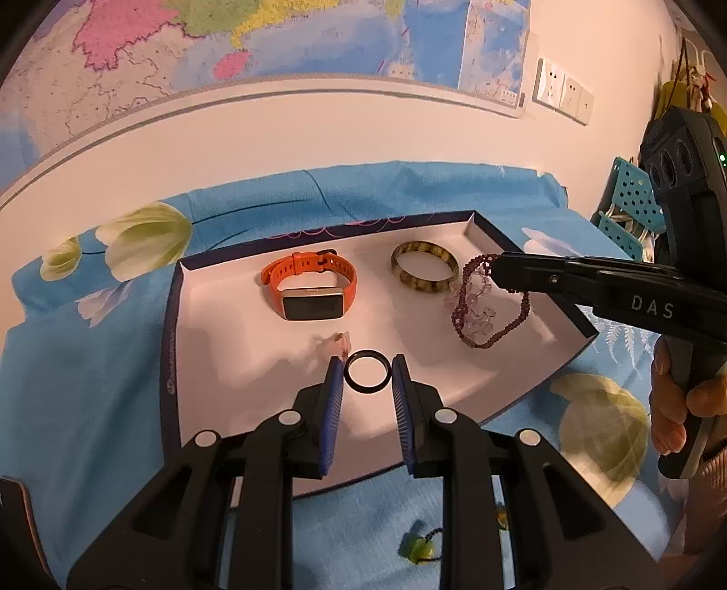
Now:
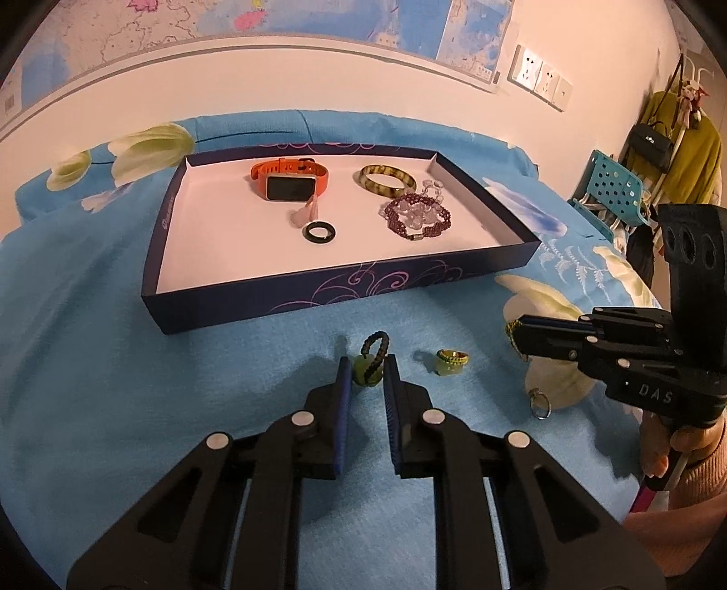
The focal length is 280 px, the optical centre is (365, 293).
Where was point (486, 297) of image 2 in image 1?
[541, 420]
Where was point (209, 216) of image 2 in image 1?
[221, 349]
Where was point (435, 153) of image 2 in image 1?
[472, 213]
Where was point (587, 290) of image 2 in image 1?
[635, 361]
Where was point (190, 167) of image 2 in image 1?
[187, 272]
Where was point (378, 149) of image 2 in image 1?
[409, 220]
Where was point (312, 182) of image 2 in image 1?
[339, 298]
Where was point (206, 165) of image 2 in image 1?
[207, 267]
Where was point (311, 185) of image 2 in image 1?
[338, 302]
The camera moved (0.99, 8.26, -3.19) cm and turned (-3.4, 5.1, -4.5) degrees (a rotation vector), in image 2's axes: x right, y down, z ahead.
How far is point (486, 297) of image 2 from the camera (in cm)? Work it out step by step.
Same point in image 1: (541, 420)
Lens distortion: too large to triangulate
Depth ≈ 19.7 cm
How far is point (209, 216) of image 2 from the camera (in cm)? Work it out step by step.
Same point in image 1: (221, 349)
Lens distortion: too large to triangulate
Depth ≈ 19.4 cm
